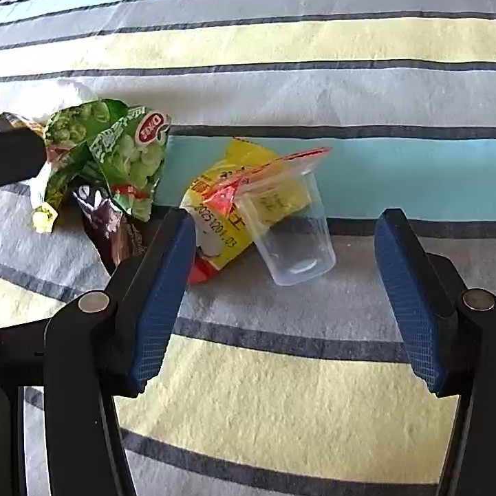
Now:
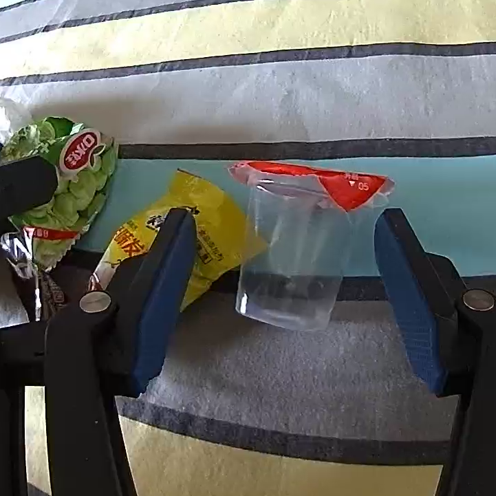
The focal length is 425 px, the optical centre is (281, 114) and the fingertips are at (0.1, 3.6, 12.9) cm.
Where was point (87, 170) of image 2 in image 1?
[155, 143]
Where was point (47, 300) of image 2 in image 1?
[130, 239]
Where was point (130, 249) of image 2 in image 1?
[210, 196]
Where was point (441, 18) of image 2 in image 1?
[444, 43]
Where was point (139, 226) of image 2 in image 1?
[215, 179]
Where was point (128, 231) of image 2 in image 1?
[205, 183]
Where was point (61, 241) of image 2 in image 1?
[143, 200]
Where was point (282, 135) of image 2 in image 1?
[319, 121]
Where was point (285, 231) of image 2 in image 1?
[322, 189]
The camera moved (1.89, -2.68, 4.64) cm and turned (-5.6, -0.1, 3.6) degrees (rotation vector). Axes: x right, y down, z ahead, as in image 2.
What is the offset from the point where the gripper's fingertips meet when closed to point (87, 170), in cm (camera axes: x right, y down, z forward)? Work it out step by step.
Match in image 1: (155, 143)
Lens distortion: too large to triangulate
Estimated depth: about 15.8 cm
Right of the camera: about -7.9 cm
Down from the camera: about 2.3 cm
Offset = (right, down, depth) - fingertips = (-7.9, 2.3, 15.8) - (0.1, 3.6, 12.9) = (-8.0, -1.3, 2.9) cm
Would the fingertips close on that exact spot? no
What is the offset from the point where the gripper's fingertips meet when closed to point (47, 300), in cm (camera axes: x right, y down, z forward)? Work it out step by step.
Match in image 1: (130, 239)
Lens distortion: too large to triangulate
Estimated depth: about 12.6 cm
Right of the camera: about -8.5 cm
Down from the camera: about 6.7 cm
Offset = (right, down, depth) - fingertips = (-8.5, 6.7, 12.6) - (0.1, 3.6, 12.9) = (-8.6, 3.1, -0.3) cm
Would the fingertips close on that exact spot? no
